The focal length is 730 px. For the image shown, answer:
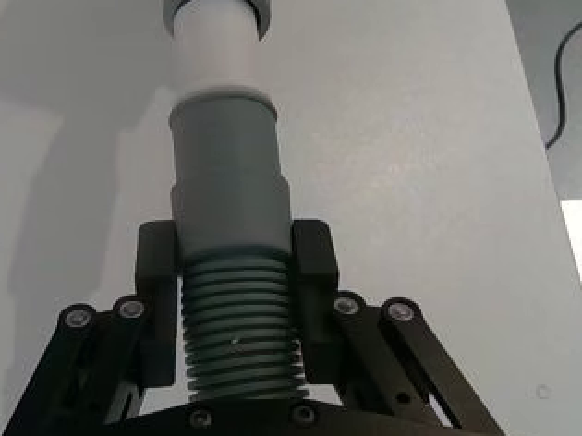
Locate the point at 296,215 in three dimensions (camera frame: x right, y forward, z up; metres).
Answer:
(0.002, 0.281, 0.001)

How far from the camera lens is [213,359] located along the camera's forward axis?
15.3 cm

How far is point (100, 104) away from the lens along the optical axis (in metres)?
0.276

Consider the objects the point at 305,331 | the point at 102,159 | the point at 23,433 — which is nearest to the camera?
the point at 23,433

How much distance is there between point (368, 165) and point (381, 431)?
0.186m

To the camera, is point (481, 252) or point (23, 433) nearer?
point (23, 433)

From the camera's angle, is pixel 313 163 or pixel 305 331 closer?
pixel 305 331

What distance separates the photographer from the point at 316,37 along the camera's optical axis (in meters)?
0.311

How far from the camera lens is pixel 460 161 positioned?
0.305 metres

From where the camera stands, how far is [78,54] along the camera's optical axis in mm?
282

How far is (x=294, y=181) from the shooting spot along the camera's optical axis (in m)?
0.286

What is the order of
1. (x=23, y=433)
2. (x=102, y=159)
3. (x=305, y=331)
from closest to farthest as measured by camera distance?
1. (x=23, y=433)
2. (x=305, y=331)
3. (x=102, y=159)

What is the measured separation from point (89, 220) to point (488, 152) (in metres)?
0.165

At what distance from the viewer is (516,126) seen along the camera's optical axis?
317 mm

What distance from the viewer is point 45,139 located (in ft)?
0.872

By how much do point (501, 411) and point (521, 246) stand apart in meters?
0.066

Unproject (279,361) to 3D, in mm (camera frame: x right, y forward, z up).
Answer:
(-3, 154, -30)

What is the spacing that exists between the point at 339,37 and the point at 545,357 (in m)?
0.151

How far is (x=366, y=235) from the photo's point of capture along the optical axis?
0.931 ft

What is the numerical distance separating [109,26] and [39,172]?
0.071 m

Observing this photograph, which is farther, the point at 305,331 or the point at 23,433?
the point at 305,331

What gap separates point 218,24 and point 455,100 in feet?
0.531

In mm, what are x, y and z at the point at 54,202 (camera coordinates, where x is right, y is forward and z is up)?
(-86, 258, 6)
